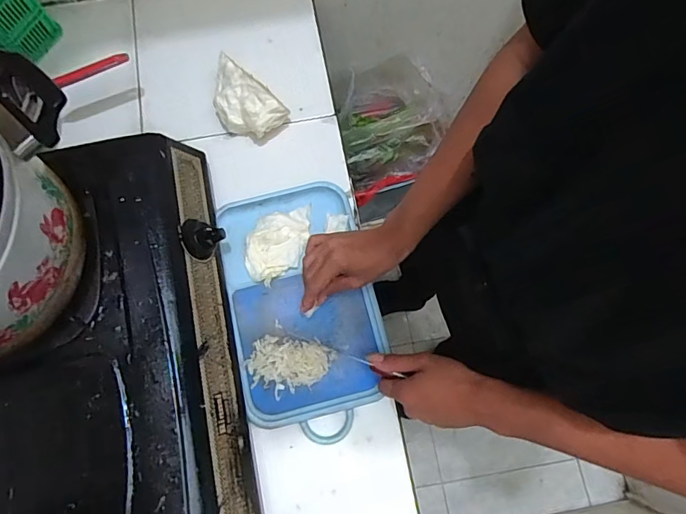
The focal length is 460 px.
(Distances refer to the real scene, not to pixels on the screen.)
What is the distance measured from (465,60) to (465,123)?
767mm

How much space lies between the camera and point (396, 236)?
1.783ft

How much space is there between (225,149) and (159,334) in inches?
12.61

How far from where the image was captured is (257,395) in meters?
0.586

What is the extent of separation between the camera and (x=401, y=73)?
1176 millimetres

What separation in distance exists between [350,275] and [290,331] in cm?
11.4

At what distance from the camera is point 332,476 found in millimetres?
591

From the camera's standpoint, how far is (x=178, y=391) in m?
0.498

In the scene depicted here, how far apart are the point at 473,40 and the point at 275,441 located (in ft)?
3.211

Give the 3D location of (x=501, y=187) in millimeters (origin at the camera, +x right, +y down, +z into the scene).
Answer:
(143, -63, 417)

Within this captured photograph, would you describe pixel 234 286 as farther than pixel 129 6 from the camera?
No

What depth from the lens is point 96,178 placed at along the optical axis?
538mm

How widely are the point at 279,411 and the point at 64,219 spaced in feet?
1.100

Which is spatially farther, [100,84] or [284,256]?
[100,84]

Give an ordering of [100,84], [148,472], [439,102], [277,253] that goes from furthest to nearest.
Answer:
1. [439,102]
2. [100,84]
3. [277,253]
4. [148,472]

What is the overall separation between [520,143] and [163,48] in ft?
1.954

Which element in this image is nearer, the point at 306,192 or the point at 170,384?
the point at 170,384

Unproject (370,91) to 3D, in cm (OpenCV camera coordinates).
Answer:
(7.2, -43.3, 118.6)

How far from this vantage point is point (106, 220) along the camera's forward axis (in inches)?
20.99

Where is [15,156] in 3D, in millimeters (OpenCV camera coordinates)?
(-289, -88, 392)

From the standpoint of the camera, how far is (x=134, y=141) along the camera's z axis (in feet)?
1.852

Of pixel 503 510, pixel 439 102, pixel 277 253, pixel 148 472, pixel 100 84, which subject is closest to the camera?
pixel 148 472

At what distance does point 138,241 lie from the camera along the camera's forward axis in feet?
1.753
